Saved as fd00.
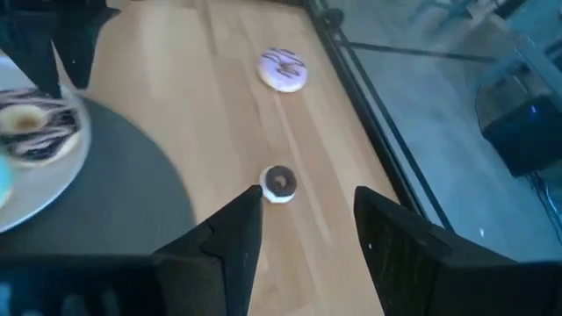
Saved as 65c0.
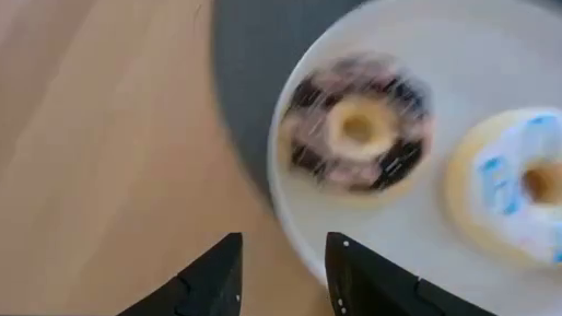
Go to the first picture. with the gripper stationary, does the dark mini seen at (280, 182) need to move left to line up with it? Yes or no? no
